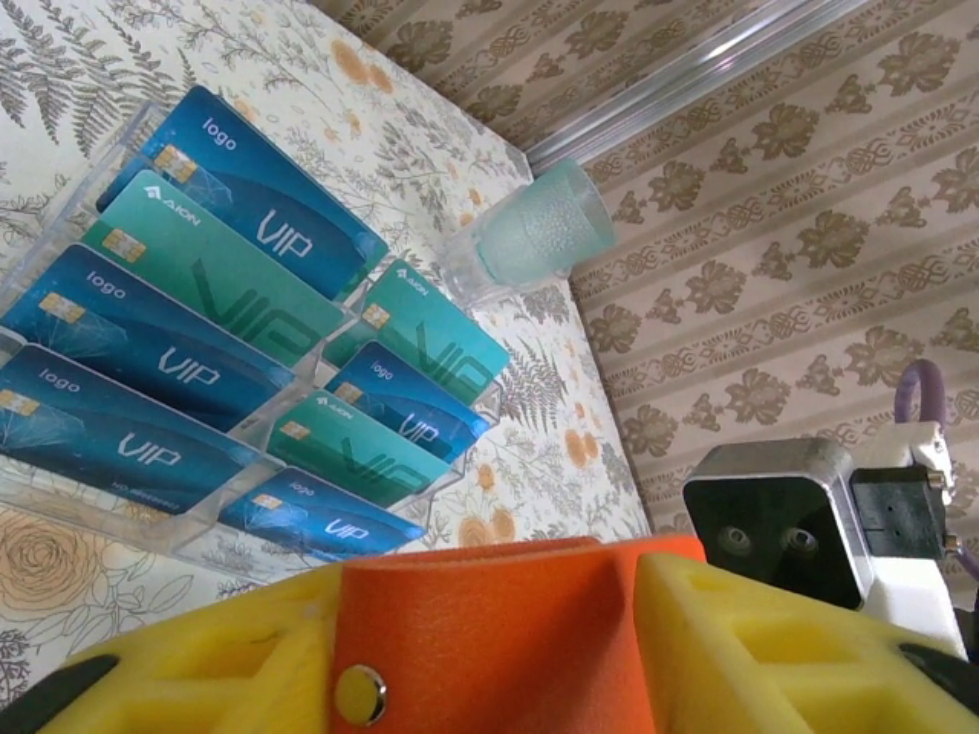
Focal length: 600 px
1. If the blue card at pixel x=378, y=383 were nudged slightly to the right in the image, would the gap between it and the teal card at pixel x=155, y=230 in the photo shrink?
No
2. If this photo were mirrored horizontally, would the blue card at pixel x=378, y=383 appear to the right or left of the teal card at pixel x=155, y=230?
Left
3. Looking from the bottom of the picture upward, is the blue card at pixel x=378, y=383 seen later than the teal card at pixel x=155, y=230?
No
